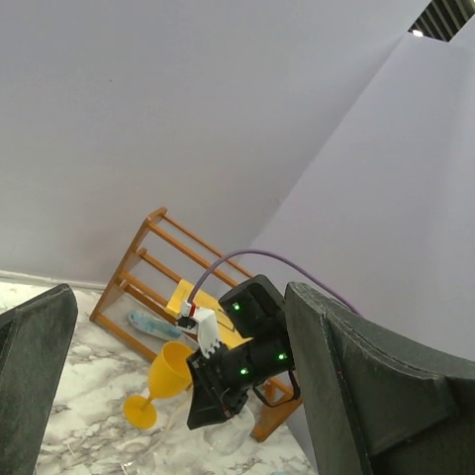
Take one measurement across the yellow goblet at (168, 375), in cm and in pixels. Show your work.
Real size ≈ 18.3 cm
Endpoints: (135, 425), (188, 347)
Size in the image = √((188 − 135)² + (425 − 347)²) = 94 px
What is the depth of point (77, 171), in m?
0.825
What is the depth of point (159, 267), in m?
0.962
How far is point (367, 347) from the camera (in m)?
0.082
